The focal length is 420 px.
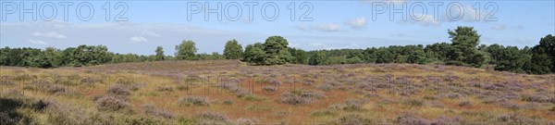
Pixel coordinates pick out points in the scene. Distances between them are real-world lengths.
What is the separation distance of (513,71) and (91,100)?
58246 millimetres

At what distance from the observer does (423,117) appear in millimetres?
15672

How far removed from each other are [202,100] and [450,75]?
108 feet

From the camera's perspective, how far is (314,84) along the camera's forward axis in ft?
96.8

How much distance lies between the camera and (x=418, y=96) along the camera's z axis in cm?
2428

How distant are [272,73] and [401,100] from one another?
2042 centimetres

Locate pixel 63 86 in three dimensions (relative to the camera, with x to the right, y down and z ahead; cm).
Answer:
(-1070, 120, 2116)

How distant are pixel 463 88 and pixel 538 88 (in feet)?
21.9

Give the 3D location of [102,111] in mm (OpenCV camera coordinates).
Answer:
(-5349, 1496, 12922)

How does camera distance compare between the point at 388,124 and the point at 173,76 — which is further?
the point at 173,76

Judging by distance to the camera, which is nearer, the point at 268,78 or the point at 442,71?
the point at 268,78

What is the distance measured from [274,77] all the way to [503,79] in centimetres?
2251

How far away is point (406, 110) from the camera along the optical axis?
17.7 m

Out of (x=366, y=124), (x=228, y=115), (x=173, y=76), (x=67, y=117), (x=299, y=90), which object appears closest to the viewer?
(x=67, y=117)

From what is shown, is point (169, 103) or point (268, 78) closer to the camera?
point (169, 103)

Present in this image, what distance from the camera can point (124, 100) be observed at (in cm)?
1705

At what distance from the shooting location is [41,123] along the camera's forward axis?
897 centimetres

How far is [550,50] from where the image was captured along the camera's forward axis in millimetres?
65562

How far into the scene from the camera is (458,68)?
54.9 meters

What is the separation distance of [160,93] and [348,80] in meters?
16.4

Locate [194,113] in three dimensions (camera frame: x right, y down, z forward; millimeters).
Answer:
(-2969, 1825, 15188)

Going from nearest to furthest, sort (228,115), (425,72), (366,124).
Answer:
(366,124)
(228,115)
(425,72)

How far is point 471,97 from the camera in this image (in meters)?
24.8
